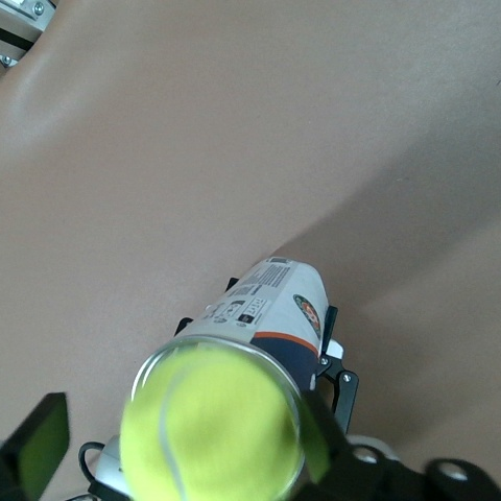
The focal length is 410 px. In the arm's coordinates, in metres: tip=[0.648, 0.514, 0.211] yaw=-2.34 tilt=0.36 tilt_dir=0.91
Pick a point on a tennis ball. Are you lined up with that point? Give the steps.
Tennis ball: at (210, 428)
Spot straight below the gripper: (184, 399)
Gap right in the image ≈ 0.019 m
Gap up in the image ≈ 0.003 m
Image right, in the arm's axes = (cos(yaw), sin(yaw)) = (cos(-2.34), sin(-2.34)) = (-0.696, -0.718)
Image up, in the arm's axes = (-sin(yaw), cos(yaw)) = (0.718, -0.696)
Move = gap right * image right + gap up * image up = 0.019 * (-0.696, -0.718) + 0.003 * (0.718, -0.696) = (-0.011, -0.016) m
New position = tip + move = (0.648, 0.514) + (-0.011, -0.016) = (0.637, 0.498) m
Length of the move = sqrt((-0.011)^2 + (-0.016)^2) = 0.019 m
Lined up (within 0.02 m)? 0.019 < 0.02, so yes
